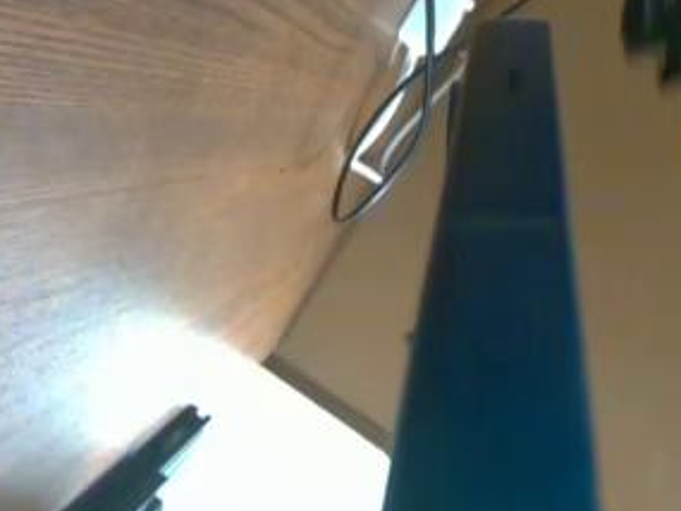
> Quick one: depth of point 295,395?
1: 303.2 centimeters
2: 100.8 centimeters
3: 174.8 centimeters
2
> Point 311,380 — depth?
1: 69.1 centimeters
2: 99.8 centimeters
2
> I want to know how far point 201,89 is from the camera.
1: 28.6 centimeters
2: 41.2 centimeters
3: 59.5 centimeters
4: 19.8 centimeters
1
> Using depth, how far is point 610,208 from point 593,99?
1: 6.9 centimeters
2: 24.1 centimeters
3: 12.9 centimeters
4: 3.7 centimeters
3
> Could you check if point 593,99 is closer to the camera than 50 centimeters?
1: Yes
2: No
2
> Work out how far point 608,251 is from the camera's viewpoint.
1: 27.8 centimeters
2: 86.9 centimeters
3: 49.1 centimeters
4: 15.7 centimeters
2
